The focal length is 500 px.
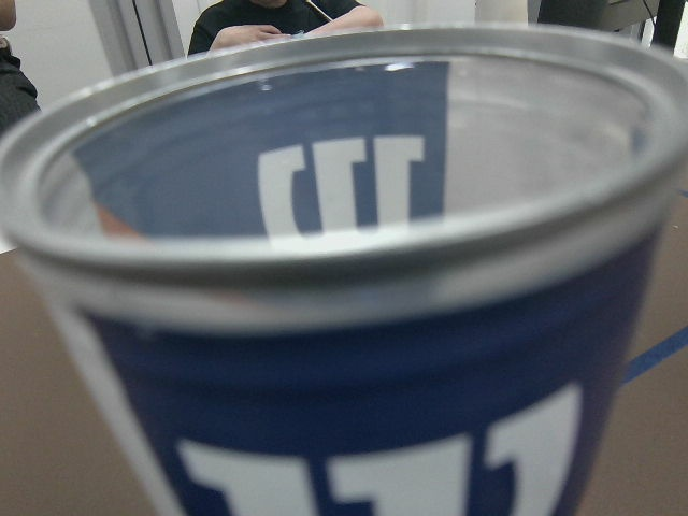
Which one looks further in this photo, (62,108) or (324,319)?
(62,108)

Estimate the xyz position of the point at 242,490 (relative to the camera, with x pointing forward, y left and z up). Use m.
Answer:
(0.122, 0.025, -0.056)

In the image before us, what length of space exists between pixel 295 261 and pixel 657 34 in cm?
106.7

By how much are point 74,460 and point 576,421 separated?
10.00 inches

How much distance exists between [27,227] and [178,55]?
1.193 feet

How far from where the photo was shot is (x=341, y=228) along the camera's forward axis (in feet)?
0.63

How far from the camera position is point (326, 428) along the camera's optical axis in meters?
0.11

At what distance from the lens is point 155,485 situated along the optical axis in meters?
0.25

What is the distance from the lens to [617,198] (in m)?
0.17

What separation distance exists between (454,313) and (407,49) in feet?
0.36

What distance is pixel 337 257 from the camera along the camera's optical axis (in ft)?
0.33

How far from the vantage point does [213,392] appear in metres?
0.11

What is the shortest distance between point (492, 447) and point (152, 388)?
0.09 metres

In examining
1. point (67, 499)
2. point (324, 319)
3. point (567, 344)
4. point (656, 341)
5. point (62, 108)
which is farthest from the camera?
point (656, 341)

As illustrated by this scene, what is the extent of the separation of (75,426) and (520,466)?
25.6cm

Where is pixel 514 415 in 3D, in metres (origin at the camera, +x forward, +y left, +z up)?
(0.141, -0.048, -0.044)

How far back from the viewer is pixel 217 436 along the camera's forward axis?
114 mm

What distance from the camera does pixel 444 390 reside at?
118mm

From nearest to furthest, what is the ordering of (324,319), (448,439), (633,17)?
(324,319) < (448,439) < (633,17)

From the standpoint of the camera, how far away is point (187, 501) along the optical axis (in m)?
0.14

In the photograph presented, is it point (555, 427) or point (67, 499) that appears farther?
point (67, 499)

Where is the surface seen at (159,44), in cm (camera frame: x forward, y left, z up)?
(43.3, 16.0, 18.8)
